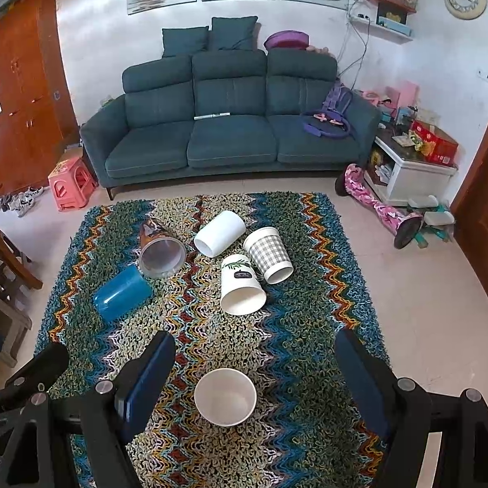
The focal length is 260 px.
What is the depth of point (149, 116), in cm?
169.3
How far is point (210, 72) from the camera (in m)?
1.534
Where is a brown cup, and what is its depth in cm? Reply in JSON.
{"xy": [162, 251], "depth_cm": 46.5}
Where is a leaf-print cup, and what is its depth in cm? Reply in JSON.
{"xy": [242, 284], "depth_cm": 37.7}
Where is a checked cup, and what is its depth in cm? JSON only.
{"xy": [269, 255], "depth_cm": 43.5}
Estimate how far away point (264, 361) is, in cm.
37.5
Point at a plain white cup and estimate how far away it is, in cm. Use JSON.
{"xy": [219, 234], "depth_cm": 47.7}
